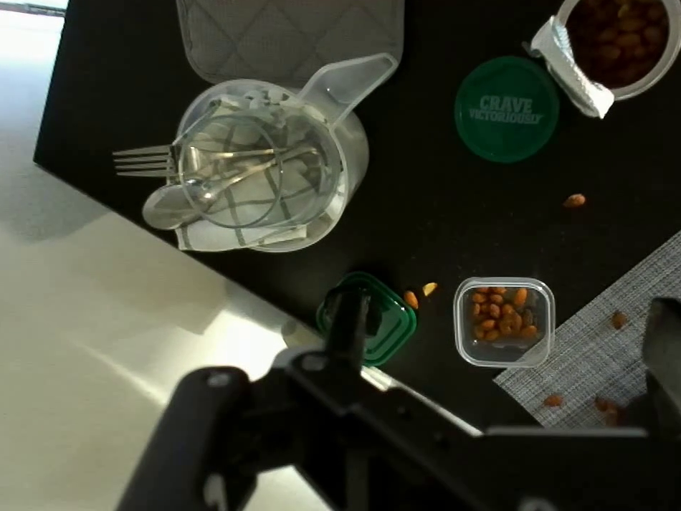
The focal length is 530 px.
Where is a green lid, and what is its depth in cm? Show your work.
Pixel: (505, 110)
Edge pixels: (506, 56), (506, 162)
Apparent size = 162 - 56 = 106 px
Physical size ≈ 8.7 cm
Distance from the camera = focal length · physical size / apparent size = 530 · 8.7 / 106 = 43.5 cm
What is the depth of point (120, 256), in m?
0.52
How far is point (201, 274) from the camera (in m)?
0.55
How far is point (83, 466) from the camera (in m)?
0.35
